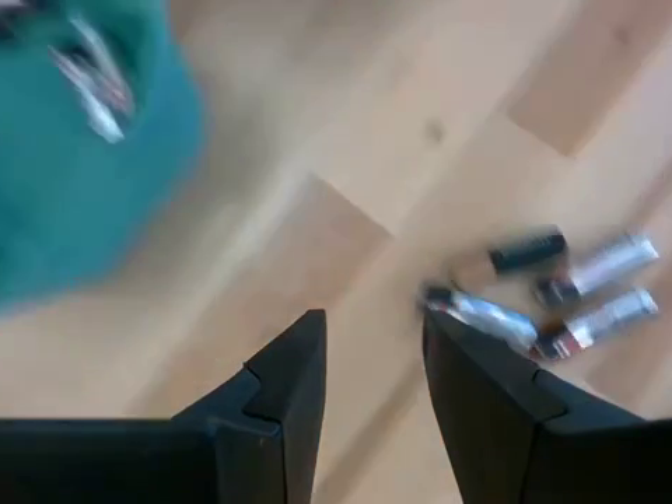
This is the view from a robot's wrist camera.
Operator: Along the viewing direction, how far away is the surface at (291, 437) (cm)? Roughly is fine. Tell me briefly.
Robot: Roughly 7 cm.
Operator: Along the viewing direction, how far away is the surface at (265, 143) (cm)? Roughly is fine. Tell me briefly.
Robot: Roughly 21 cm.
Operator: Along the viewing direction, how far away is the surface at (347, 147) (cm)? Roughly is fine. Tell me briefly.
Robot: Roughly 21 cm.
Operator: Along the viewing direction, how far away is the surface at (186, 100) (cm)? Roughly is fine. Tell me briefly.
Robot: Roughly 21 cm.
